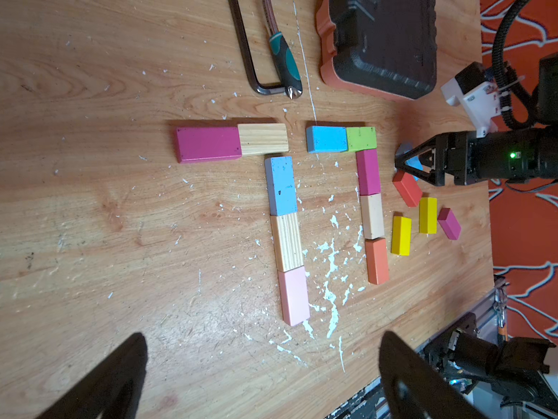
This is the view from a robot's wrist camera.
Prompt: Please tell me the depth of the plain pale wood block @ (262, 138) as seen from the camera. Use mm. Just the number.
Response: 256

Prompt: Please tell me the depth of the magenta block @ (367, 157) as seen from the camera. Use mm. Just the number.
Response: 341

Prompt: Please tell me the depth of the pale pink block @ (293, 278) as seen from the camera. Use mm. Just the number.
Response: 277

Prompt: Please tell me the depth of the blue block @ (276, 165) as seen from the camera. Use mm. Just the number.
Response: 264

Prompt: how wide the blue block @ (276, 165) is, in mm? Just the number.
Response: 32

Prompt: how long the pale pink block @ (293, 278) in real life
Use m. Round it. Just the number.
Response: 0.06

